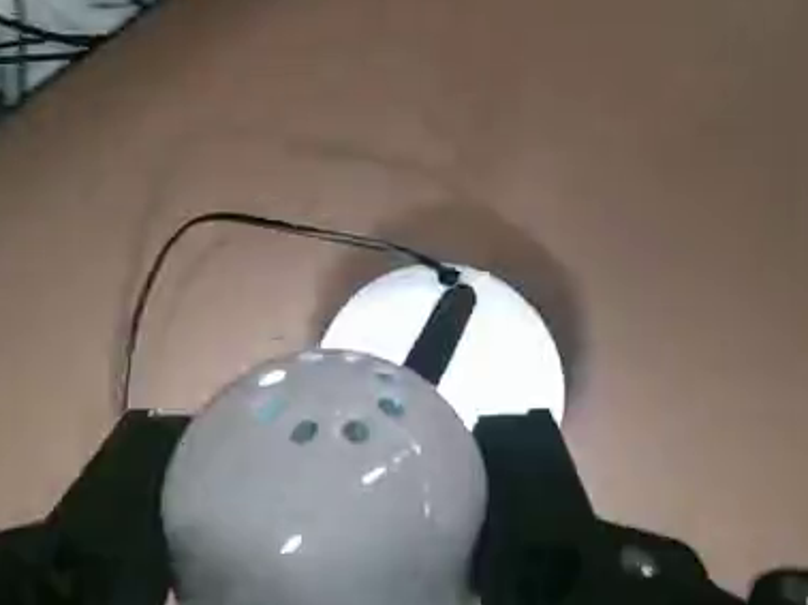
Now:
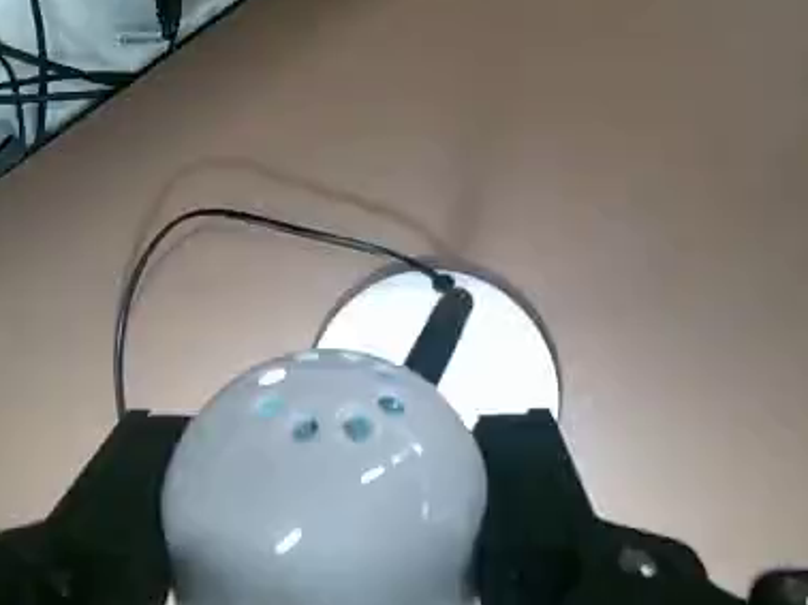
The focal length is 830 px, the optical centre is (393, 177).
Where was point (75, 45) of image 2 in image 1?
[51, 11]
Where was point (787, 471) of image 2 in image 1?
[680, 373]
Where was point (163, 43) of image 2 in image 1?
[132, 8]
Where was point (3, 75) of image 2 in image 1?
out of view
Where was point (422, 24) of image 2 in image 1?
out of view
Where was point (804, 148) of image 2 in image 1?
[701, 96]
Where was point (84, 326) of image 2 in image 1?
[67, 262]
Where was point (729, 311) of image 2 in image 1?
[634, 238]
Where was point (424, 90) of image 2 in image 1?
[367, 48]
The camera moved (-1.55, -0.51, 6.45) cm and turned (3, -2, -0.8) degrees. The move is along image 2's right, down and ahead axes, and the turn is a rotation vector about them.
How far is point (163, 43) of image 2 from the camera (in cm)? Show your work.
Same point in image 1: (132, 8)
Lens distortion: small
Without the rotation = (132, 8) rotated by (-3, 2, 0.8) degrees = (168, 51)
Disparity in y = 51 - 43 = 8 px, too small to triangulate
Depth by eye ≈ 53.6 cm
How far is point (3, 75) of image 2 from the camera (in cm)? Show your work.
Same point in image 1: out of view, so can't triangulate
Depth by eye ≈ 53.5 cm
